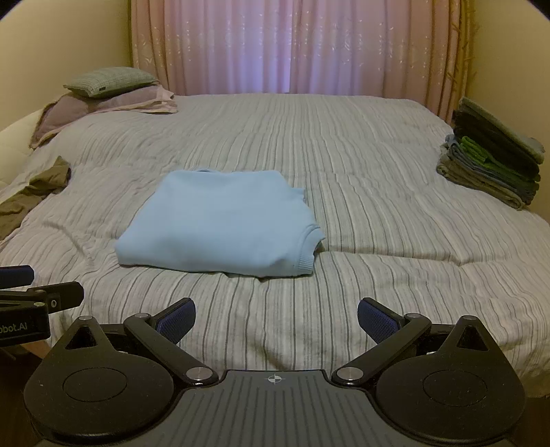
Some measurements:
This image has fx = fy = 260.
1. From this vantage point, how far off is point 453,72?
Approx. 134 centimeters.
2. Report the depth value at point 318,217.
Approx. 41 centimeters.
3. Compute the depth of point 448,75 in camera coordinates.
Approx. 138 centimeters.
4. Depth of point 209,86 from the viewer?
Approx. 170 centimeters.
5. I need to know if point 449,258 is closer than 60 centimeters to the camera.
Yes.
